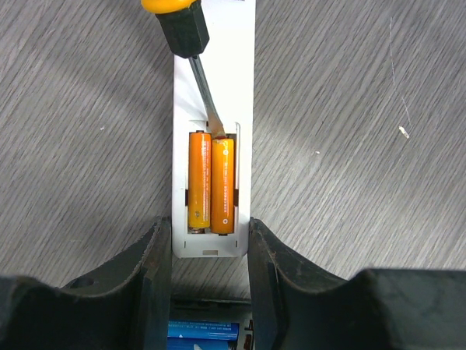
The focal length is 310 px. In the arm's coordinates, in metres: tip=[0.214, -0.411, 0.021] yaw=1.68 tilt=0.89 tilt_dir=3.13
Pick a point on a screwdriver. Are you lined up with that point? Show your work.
Screwdriver: at (181, 18)
Spot straight below the gripper: (210, 225)
Gap right in the picture ≈ -0.017 m
Gap up in the picture ≈ 0.067 m
Picture right, in the arm's axes = (cos(yaw), sin(yaw)) = (cos(1.68), sin(1.68)) = (-0.109, 0.994)
Picture up, in the arm's axes = (-sin(yaw), cos(yaw)) = (-0.994, -0.109)
Move = gap right × picture right + gap up × picture up = -0.017 × (-0.109, 0.994) + 0.067 × (-0.994, -0.109) = (-0.065, -0.024) m
Target = tip + move = (0.214, -0.411) + (-0.065, -0.024) = (0.149, -0.435) m
Distance to move = √((-0.065)² + (-0.024)²) = 0.069 m
Lined up (within 0.02 m)? 0.069 ≥ 0.02, so no
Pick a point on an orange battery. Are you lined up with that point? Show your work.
Orange battery: at (222, 147)
Spot straight below the gripper: (210, 225)
Gap right in the picture ≈ 0.003 m
Gap up in the picture ≈ 0.036 m
Picture right, in the arm's axes = (cos(yaw), sin(yaw)) = (cos(1.68), sin(1.68)) = (-0.109, 0.994)
Picture up, in the arm's axes = (-sin(yaw), cos(yaw)) = (-0.994, -0.109)
Move = gap right × picture right + gap up × picture up = 0.003 × (-0.109, 0.994) + 0.036 × (-0.994, -0.109) = (-0.036, -0.001) m
Target = tip + move = (0.214, -0.411) + (-0.036, -0.001) = (0.178, -0.412) m
Distance to move = √((-0.036)² + (-0.001)²) = 0.036 m
Lined up (within 0.02 m)? 0.036 ≥ 0.02, so no
